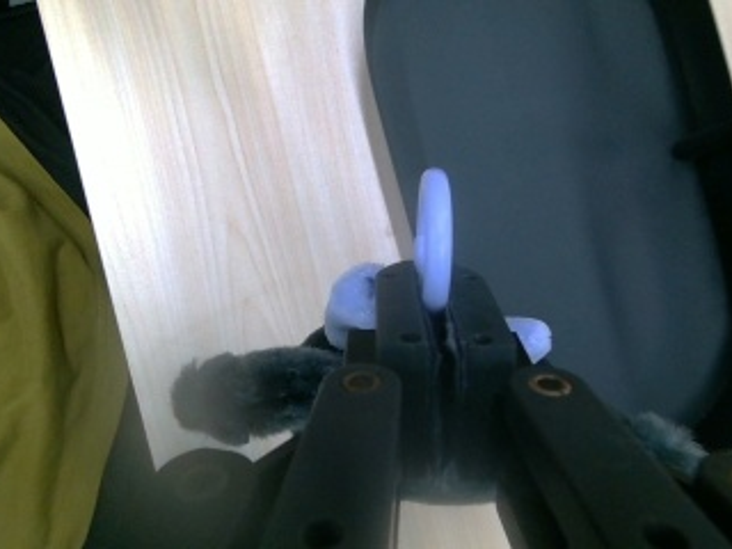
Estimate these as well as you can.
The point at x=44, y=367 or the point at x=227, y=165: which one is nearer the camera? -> The point at x=227, y=165.
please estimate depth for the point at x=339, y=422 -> 6.3 centimetres.
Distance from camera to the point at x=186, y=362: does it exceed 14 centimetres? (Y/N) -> Y.
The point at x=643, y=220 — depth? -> 24.6 centimetres.
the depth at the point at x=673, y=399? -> 24.8 centimetres.
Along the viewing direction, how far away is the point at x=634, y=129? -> 24.4 centimetres.
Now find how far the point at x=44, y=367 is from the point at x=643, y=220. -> 34.9 centimetres.
